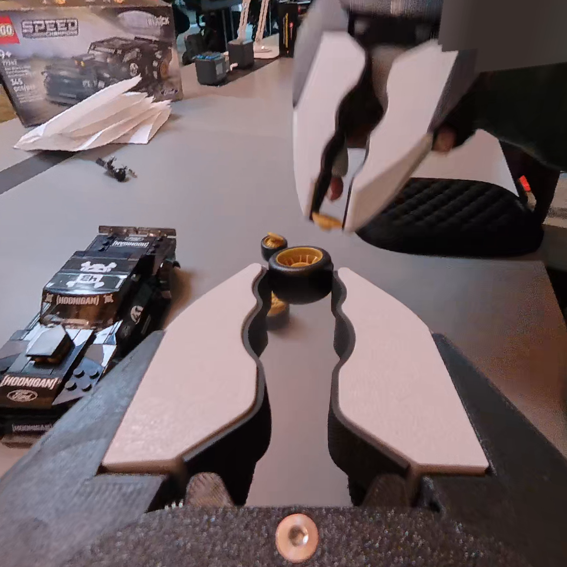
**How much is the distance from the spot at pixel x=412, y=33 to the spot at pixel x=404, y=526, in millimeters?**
They're about 202 mm apart.

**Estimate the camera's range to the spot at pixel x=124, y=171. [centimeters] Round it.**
Its depth is about 43 cm.

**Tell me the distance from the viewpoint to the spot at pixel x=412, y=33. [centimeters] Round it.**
Somewhere near 17 cm.

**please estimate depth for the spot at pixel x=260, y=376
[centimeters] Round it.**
Roughly 8 cm from the viewpoint.

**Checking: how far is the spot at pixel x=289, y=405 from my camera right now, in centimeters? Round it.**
Estimated at 21 cm.

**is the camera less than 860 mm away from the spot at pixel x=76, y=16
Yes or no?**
Yes

